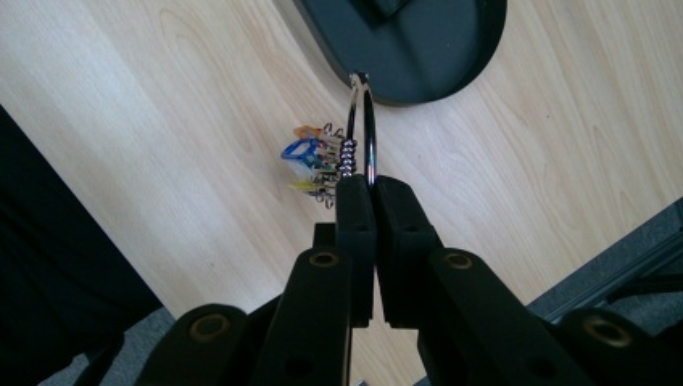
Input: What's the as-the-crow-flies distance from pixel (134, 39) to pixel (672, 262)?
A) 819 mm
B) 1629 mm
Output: B
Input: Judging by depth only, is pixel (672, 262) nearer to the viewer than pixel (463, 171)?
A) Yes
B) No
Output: B
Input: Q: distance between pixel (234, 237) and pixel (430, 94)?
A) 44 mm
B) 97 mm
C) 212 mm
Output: C
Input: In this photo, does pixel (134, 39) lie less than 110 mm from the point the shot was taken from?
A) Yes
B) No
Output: B
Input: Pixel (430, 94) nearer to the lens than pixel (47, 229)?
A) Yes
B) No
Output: A
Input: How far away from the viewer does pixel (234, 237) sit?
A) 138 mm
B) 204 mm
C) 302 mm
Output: C
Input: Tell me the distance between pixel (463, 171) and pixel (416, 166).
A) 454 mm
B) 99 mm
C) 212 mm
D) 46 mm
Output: D
